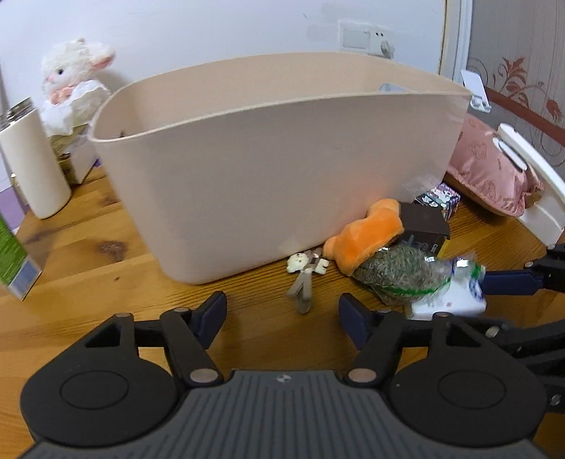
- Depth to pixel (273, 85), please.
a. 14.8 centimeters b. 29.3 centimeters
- b. 29.3 centimeters
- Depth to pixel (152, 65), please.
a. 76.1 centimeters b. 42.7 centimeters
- b. 42.7 centimeters
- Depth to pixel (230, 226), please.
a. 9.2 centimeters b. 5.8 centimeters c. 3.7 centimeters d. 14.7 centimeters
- d. 14.7 centimeters
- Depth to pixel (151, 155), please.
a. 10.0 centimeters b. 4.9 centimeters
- a. 10.0 centimeters
